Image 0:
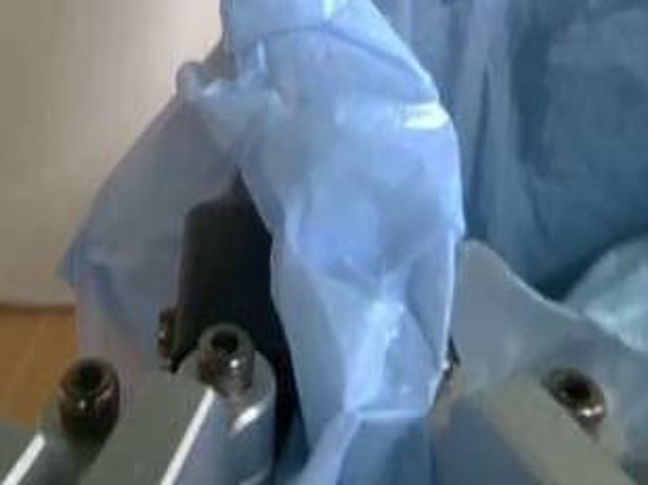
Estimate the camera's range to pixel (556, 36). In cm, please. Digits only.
18.9
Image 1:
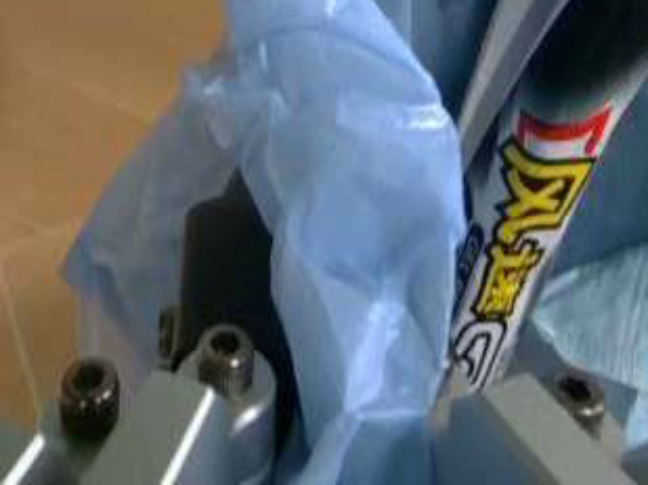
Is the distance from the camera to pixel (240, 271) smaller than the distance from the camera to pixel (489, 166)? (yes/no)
yes
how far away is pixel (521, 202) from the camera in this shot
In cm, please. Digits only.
16.9
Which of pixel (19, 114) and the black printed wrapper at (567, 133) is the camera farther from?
pixel (19, 114)
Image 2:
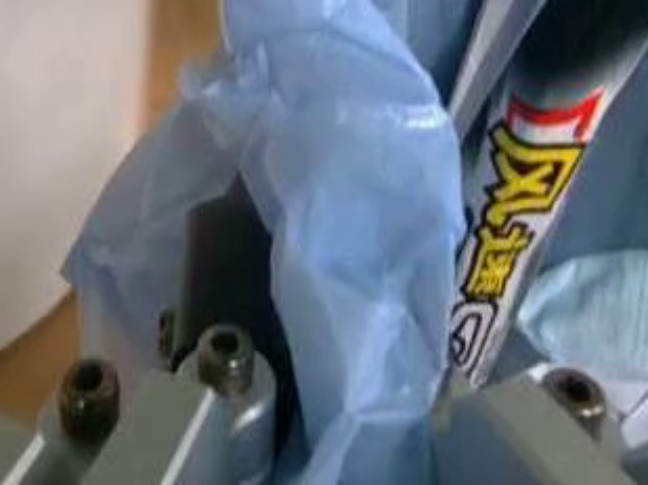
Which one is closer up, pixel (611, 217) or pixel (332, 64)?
pixel (332, 64)
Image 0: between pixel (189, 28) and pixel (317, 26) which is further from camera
pixel (189, 28)
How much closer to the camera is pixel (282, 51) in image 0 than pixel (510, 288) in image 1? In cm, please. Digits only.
8.2
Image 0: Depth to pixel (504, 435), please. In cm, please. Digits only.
8.1
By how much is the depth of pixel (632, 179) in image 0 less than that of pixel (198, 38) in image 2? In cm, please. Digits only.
34.2
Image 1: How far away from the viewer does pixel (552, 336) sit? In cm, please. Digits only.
21.2
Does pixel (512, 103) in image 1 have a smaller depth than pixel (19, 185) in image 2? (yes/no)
yes
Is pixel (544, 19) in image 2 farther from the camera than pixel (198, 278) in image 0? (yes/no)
yes
